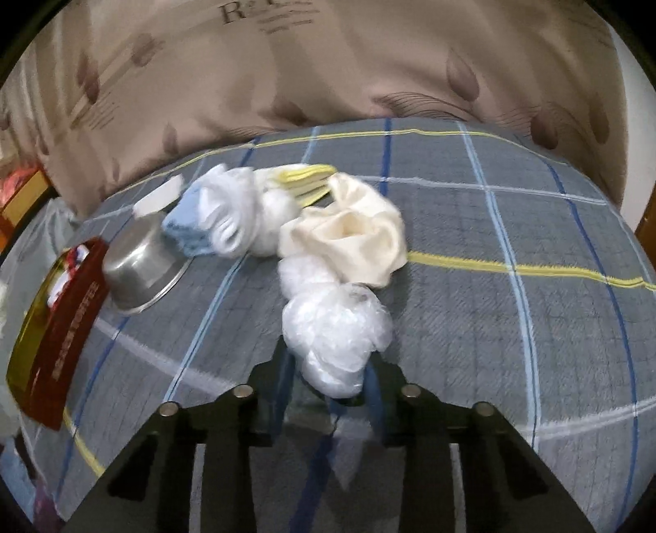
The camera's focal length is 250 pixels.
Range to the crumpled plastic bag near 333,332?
10.2 cm

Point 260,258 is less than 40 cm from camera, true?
Yes

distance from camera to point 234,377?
12.9 cm

